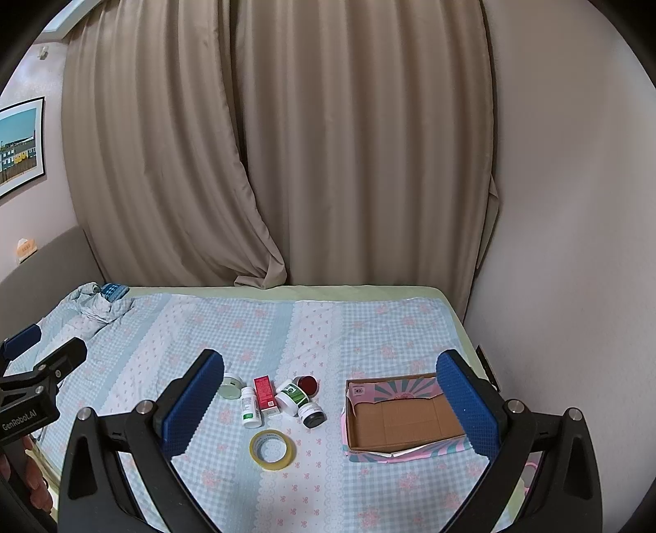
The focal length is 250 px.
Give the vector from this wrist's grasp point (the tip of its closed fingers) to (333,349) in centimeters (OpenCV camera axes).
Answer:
(1.5, 18.0, 60.3)

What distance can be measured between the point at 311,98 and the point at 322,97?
3.6 cm

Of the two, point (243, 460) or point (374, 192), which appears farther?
point (374, 192)

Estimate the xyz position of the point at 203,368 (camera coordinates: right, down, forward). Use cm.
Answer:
(-5.1, 3.7, 8.9)

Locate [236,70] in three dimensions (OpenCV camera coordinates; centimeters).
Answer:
(-31.8, -71.4, 60.4)

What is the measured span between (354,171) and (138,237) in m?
1.032

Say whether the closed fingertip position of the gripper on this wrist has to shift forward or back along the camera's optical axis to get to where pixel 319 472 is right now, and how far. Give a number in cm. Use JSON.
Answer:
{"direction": "forward", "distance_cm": 29.2}

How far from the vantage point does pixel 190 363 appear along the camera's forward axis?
2.194ft

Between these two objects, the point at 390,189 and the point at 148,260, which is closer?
the point at 390,189

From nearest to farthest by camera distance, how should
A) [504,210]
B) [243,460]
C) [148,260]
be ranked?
[243,460] → [504,210] → [148,260]

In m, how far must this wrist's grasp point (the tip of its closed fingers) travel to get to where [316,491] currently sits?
0.485

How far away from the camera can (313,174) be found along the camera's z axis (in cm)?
84.6

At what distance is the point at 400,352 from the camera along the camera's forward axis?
700 mm

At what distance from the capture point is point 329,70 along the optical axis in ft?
1.978

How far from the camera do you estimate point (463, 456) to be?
0.403 meters

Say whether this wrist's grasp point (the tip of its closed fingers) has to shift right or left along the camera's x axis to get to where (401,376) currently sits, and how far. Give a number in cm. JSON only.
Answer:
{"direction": "right", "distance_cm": 16.6}

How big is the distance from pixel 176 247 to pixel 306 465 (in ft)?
3.162

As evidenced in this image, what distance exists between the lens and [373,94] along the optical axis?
65.7cm

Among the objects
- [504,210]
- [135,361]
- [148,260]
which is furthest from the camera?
[148,260]

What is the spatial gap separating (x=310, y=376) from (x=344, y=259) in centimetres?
53.5

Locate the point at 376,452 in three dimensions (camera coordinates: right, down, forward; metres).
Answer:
(0.093, 0.339, 0.394)

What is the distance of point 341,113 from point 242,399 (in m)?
0.890

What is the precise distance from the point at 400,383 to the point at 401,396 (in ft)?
0.174

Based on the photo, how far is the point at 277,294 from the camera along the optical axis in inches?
38.43

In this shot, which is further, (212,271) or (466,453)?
(212,271)

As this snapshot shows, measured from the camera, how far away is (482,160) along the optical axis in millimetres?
683

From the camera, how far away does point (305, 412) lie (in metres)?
0.520
